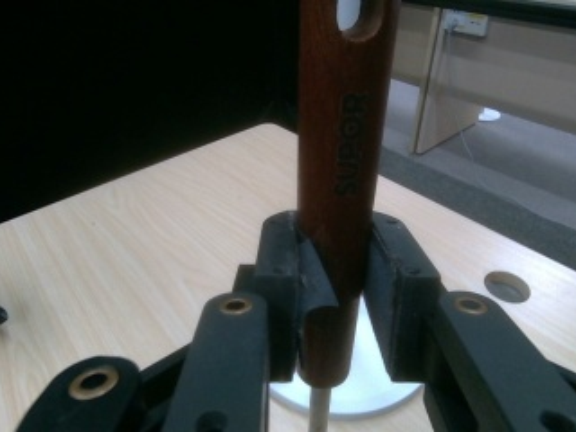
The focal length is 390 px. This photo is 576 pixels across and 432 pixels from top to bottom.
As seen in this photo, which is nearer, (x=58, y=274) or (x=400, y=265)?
(x=400, y=265)

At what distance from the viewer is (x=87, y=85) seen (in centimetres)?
111.3

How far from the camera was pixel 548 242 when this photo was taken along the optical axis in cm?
160.5

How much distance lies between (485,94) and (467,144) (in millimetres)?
512

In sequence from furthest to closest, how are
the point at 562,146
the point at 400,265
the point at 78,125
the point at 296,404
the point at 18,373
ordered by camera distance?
the point at 562,146 → the point at 78,125 → the point at 18,373 → the point at 296,404 → the point at 400,265

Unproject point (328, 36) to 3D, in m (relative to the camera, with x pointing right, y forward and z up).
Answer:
(0.007, 0.071, 0.033)

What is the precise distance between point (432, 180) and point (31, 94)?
1.704 meters

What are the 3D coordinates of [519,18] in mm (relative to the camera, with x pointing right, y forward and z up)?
(626, 1041, 533)

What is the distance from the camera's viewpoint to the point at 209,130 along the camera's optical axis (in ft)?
4.849

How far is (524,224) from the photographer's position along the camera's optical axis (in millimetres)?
1695

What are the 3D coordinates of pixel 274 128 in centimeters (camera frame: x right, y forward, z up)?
(-2.7, 79.1, 17.6)

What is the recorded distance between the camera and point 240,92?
1499 mm

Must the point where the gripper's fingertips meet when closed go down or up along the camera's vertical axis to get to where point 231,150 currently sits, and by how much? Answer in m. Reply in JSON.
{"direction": "up", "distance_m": 0.128}

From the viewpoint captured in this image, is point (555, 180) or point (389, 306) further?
point (555, 180)

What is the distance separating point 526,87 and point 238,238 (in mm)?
1636

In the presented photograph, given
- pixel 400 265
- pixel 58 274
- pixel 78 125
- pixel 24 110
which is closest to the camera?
pixel 400 265

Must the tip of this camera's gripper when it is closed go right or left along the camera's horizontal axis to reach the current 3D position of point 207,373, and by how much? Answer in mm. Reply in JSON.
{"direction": "left", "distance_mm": 21}

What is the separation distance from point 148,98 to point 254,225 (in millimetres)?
898

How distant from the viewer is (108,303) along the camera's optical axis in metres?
0.449

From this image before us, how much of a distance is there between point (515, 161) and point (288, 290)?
2.413 metres

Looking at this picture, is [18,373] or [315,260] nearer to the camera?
[315,260]

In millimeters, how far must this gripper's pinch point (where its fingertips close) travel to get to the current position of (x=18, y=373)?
414

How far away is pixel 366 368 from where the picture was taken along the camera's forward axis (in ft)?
1.212

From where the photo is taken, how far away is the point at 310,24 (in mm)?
72

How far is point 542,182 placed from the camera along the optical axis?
1.949 metres

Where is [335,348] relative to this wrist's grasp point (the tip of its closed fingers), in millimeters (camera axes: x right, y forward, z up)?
(4, 2, -32)

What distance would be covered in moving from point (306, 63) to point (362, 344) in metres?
0.358
